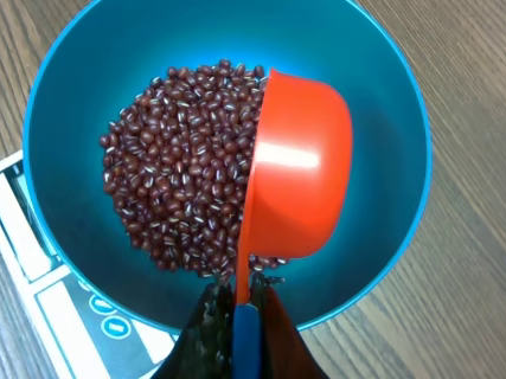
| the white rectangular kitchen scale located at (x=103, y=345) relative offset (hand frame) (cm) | left 8.0 / down 10.3 / forward 7.5 |
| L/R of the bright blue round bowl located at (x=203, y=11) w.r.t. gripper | left |
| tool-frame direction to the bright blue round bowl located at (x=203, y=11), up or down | up |
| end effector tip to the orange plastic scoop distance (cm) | 4.7 |
